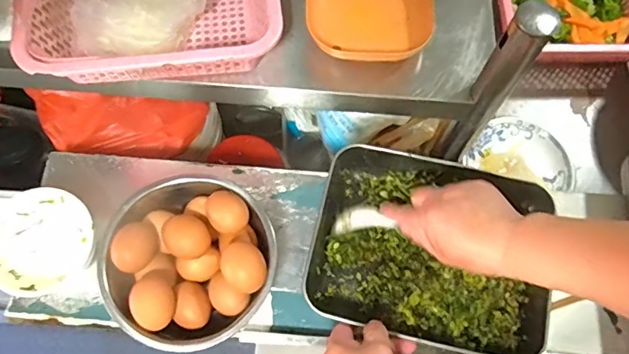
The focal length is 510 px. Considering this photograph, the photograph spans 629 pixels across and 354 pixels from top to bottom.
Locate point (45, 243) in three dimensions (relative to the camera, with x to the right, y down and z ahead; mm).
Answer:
(-309, 76, 585)

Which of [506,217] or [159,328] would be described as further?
[159,328]

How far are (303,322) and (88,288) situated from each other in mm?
245

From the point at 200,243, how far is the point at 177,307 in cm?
7.0

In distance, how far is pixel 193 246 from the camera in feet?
1.728

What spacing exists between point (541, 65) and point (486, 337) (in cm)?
75.9

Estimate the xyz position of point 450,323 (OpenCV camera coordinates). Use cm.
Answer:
(14.5, 15.7, 54.8)

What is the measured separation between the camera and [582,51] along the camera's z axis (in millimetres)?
999

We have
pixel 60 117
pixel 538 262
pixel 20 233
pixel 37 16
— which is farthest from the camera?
pixel 60 117

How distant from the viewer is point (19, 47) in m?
0.469

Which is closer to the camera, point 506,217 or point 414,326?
point 506,217

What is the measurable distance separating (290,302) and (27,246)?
307 millimetres

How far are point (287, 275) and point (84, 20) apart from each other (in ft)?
1.086

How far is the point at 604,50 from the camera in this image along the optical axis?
3.131 feet

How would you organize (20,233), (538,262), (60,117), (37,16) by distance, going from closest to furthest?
(538,262), (37,16), (20,233), (60,117)

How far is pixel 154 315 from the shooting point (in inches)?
20.29

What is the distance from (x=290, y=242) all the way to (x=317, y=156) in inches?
4.43

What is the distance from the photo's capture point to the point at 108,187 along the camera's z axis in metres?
0.613

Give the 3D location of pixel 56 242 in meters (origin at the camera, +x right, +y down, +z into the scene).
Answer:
(-0.295, 0.074, 0.582)

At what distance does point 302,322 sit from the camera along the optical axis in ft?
1.873

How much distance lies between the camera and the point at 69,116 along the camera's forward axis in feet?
2.241

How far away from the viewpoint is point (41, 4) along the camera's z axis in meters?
0.511

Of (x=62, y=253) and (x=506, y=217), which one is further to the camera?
(x=62, y=253)
